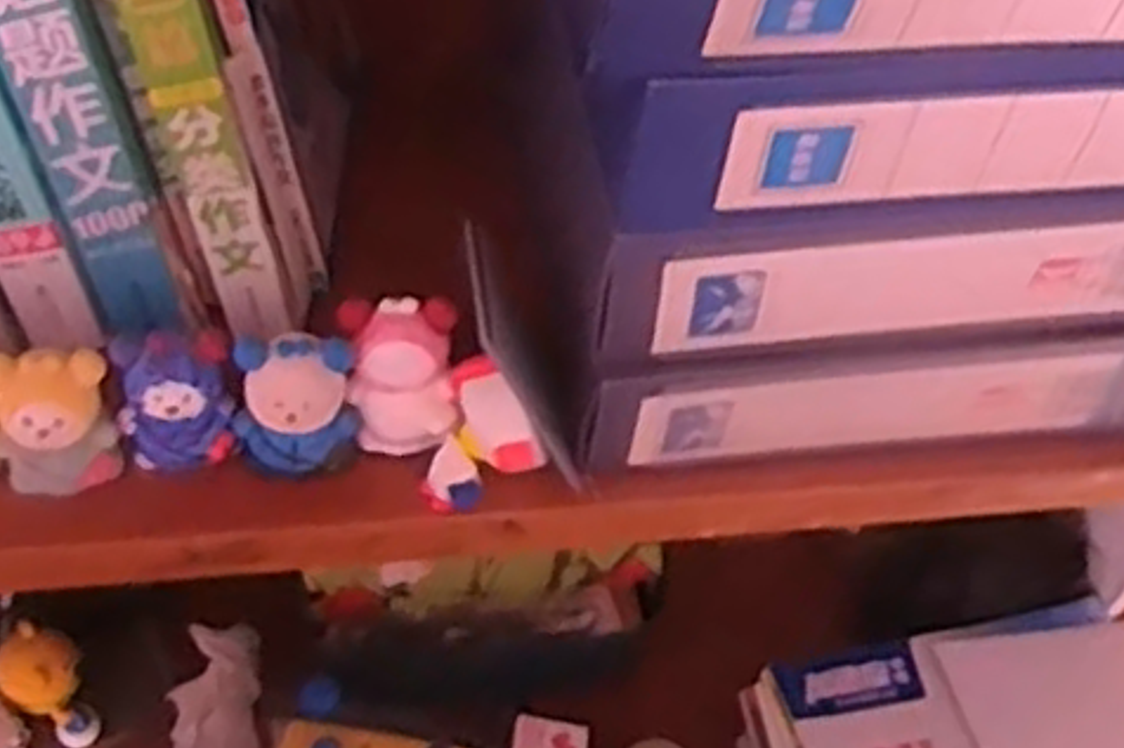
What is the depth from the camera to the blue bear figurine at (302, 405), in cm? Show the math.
Edges: (295, 332), (295, 478)
Real span across the line of sight ≈ 4.7 cm
Span in pixels = 478 − 332 = 146 px
Focal length ≈ 1420 px
Depth = focal length × real span ÷ span in pixels = 1420 × 4.7 ÷ 146 = 45.7 cm
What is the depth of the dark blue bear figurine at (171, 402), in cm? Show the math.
Edges: (171, 331), (171, 473)
Real span across the line of sight ≈ 4.6 cm
Span in pixels = 473 − 331 = 142 px
Depth = focal length × real span ÷ span in pixels = 1420 × 4.6 ÷ 142 = 46.0 cm
